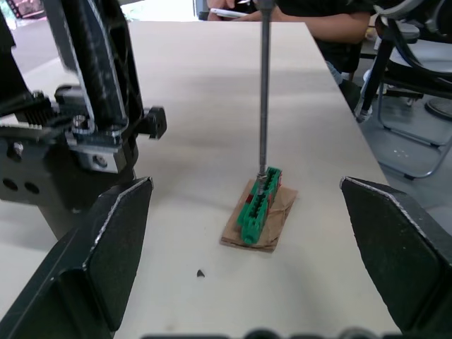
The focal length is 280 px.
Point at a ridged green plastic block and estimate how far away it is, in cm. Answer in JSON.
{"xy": [251, 219], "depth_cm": 13.6}
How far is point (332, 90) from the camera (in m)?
0.30
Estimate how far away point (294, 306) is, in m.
0.11
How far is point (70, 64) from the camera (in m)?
0.09
